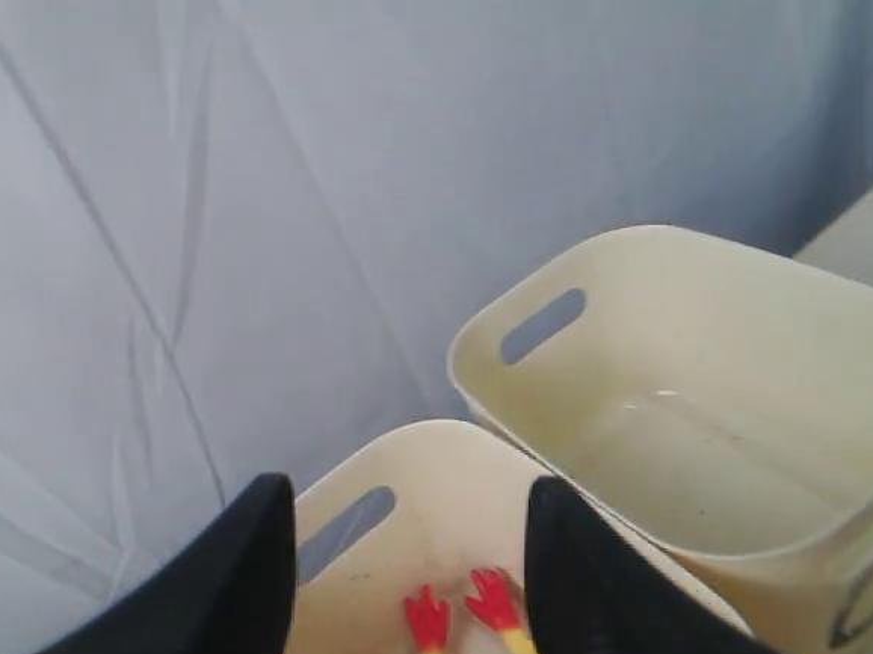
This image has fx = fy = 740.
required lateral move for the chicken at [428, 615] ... right
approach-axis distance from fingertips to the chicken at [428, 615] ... 276 mm
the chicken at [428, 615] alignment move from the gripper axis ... 13 mm to the right, 261 mm down
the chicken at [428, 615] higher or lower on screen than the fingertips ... lower
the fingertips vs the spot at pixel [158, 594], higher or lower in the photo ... higher
